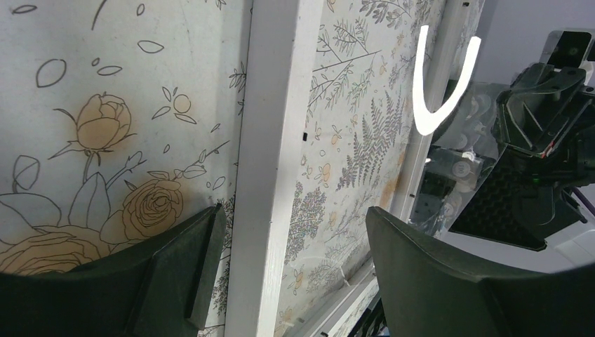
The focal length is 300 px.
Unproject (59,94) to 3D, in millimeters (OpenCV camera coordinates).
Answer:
(-69, -22, 86)

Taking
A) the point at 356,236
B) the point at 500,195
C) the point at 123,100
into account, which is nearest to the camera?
the point at 123,100

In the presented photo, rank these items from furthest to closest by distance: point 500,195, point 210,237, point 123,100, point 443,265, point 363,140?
point 500,195 → point 363,140 → point 210,237 → point 123,100 → point 443,265

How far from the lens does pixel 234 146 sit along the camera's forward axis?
0.150 m

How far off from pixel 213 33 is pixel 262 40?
0.021 meters

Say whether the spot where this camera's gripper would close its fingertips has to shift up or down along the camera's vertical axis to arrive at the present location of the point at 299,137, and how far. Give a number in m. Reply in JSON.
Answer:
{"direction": "up", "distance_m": 0.035}

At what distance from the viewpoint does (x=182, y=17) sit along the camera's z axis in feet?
0.357

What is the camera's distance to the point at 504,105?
0.928 feet

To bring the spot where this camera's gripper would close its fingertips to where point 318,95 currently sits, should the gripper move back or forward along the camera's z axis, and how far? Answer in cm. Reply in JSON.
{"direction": "forward", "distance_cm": 4.9}

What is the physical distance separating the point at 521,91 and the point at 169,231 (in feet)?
1.091

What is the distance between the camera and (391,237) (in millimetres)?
108

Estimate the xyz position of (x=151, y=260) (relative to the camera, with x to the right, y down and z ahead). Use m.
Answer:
(-0.039, 0.023, 0.079)

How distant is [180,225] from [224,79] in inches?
2.57

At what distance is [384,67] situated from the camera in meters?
0.272

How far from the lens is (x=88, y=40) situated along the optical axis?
0.288ft

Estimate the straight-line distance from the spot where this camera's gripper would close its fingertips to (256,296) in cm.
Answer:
5.8

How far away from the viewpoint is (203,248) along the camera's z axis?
117 millimetres

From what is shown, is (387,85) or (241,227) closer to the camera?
(241,227)

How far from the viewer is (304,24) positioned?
131 millimetres

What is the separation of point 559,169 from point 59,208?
1.648 feet

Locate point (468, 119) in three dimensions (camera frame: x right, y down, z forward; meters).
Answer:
(0.261, -0.080, 0.463)

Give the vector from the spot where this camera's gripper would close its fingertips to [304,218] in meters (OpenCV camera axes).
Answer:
(0.007, 0.018, 0.085)

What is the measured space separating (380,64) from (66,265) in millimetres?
254

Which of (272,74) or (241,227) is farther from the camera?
(241,227)

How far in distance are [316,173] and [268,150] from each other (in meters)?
0.090

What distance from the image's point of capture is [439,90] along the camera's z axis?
39.6 cm
